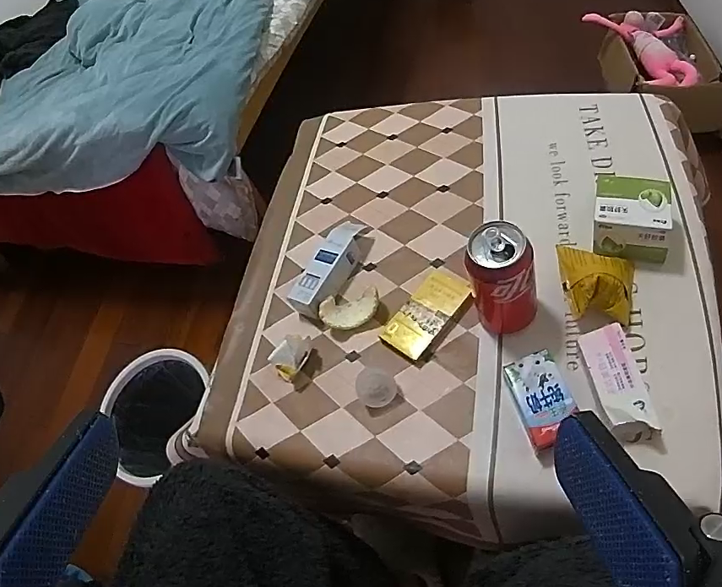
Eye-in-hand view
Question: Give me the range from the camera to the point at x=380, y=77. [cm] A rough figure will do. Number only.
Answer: 166

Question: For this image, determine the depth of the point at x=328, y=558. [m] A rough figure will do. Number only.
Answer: 0.48

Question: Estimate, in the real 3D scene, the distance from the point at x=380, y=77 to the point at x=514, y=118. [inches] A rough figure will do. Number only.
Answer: 43

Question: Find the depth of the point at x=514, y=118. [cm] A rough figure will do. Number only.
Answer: 70

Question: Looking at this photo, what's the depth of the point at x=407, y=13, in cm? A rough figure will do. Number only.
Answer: 190

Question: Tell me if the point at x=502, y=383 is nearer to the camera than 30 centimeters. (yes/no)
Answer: No.

